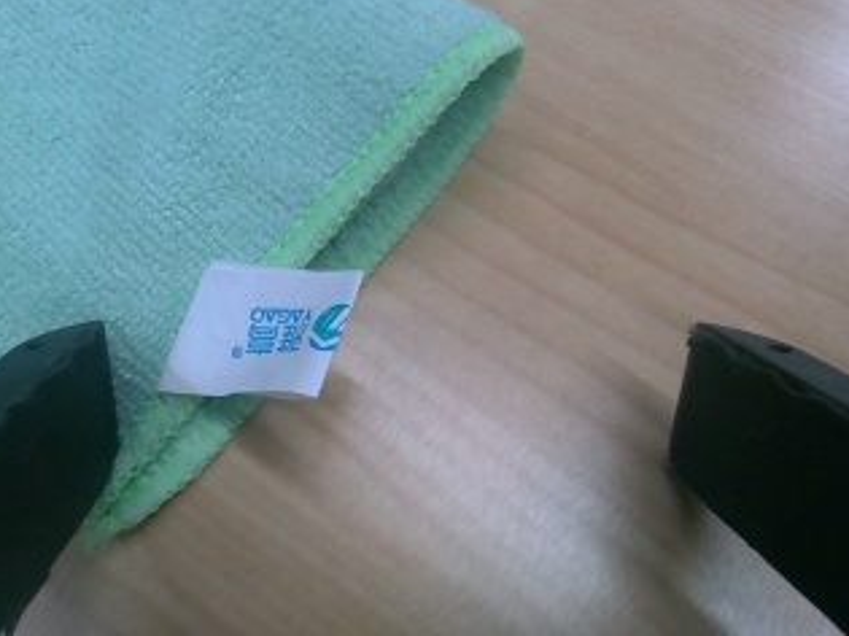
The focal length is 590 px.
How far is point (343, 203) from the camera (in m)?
0.088
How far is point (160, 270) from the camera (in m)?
0.089
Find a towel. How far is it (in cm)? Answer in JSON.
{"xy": [87, 141], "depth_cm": 9.6}
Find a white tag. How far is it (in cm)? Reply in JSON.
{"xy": [268, 313], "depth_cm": 8.1}
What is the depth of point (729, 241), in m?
0.114
